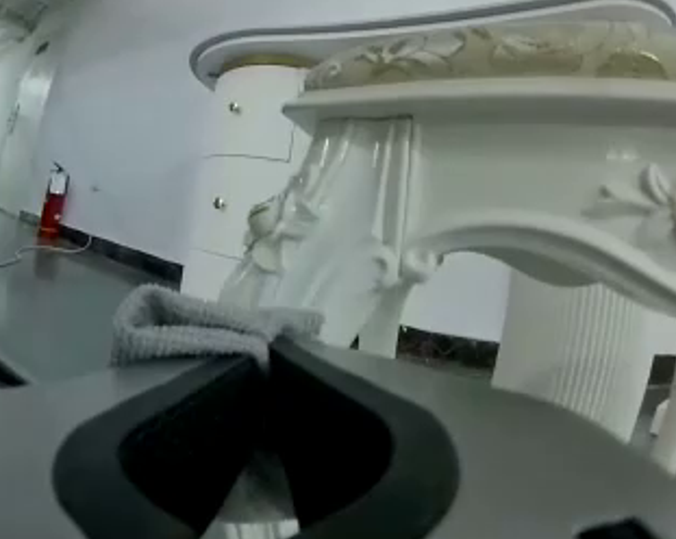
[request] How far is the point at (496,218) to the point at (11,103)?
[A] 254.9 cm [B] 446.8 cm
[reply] B
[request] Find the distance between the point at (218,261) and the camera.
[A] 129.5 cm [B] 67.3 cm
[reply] B
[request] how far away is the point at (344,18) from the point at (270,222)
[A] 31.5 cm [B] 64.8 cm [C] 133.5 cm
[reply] C
